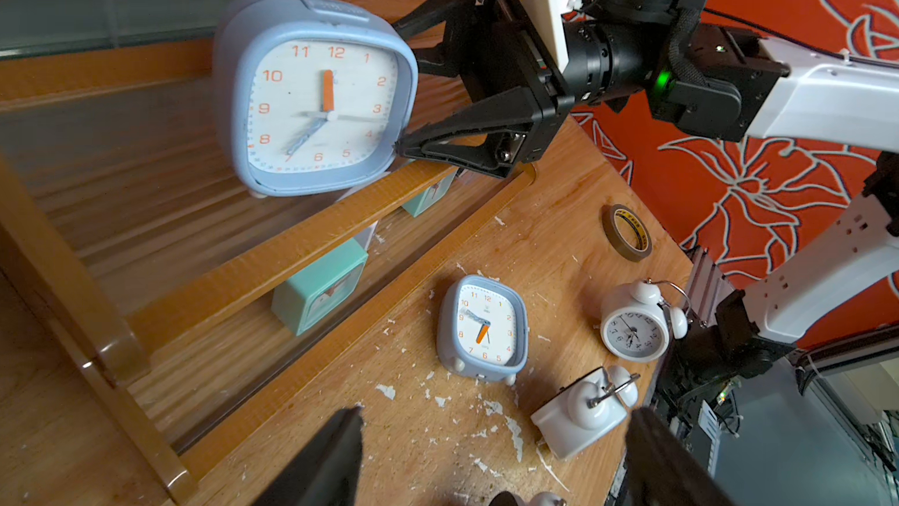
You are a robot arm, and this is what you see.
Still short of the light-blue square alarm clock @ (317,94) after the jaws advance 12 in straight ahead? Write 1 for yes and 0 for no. 0
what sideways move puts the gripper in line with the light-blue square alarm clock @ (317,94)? Left 9 cm.
